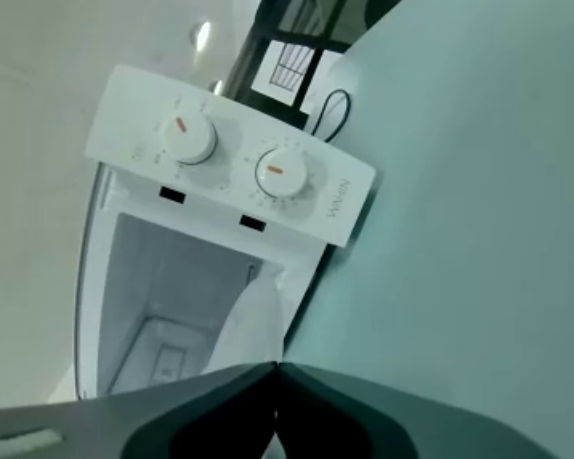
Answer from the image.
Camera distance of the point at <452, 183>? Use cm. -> Close to 16.7 cm.
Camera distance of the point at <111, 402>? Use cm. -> Close to 5.5 cm.
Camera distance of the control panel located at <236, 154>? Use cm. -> Close to 20.0 cm.
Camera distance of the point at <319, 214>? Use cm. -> Close to 22.7 cm.
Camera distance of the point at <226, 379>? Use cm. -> Close to 7.9 cm.
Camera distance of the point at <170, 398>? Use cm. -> Close to 6.2 cm.
